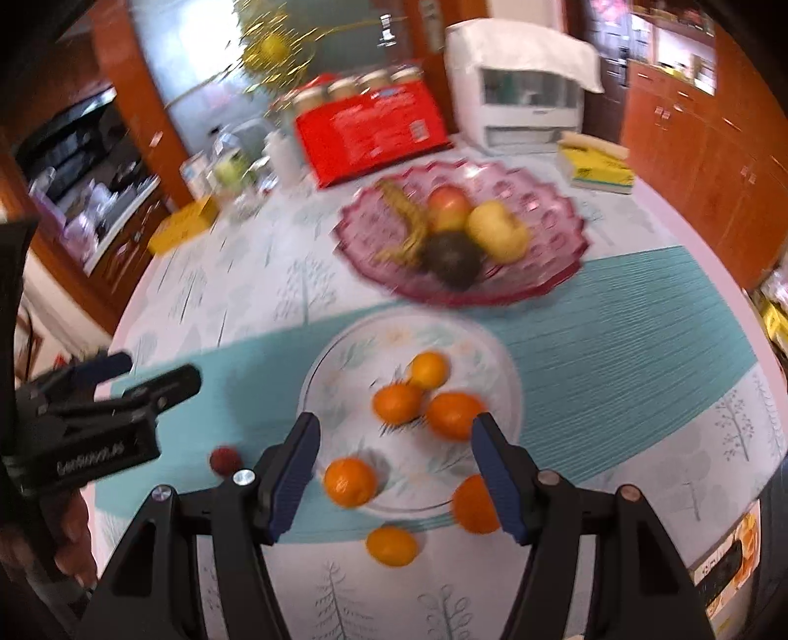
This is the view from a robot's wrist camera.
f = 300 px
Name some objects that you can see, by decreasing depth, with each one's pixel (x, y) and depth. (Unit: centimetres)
1. yellow box: [194, 219], 51.4 cm
2. white bottle: [281, 149], 49.8 cm
3. red plastic package: [356, 136], 45.3 cm
4. yellow box: [591, 168], 36.9 cm
5. pink fruit bowl: [367, 226], 33.9 cm
6. red apple: [449, 208], 32.0 cm
7. dark avocado: [453, 258], 27.9 cm
8. yellow pear: [504, 237], 27.7 cm
9. orange fruit: [429, 370], 24.4 cm
10. dark red fruit: [224, 461], 22.7 cm
11. orange fruit: [396, 403], 22.7 cm
12. white round plate: [419, 471], 22.4 cm
13. orange fruit: [451, 415], 20.8 cm
14. orange fruit: [350, 482], 19.4 cm
15. orange fruit: [392, 546], 17.2 cm
16. orange fruit: [473, 508], 17.1 cm

